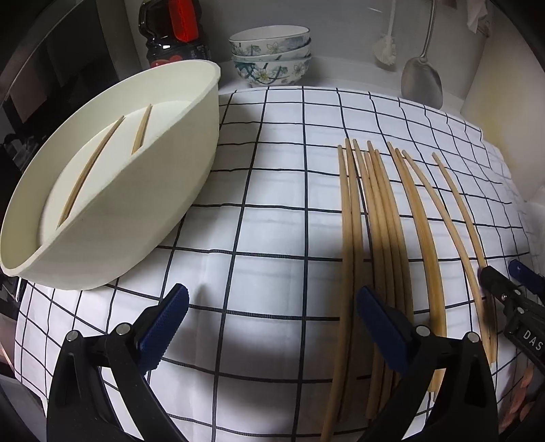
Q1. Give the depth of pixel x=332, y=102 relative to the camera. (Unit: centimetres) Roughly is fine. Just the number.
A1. 22

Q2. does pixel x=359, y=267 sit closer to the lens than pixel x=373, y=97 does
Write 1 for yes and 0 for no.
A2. 1

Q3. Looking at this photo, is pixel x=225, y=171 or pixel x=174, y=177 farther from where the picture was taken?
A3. pixel x=225, y=171

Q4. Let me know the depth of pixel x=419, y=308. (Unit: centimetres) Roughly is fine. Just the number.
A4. 11

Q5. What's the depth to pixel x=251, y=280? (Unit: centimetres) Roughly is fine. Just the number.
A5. 13

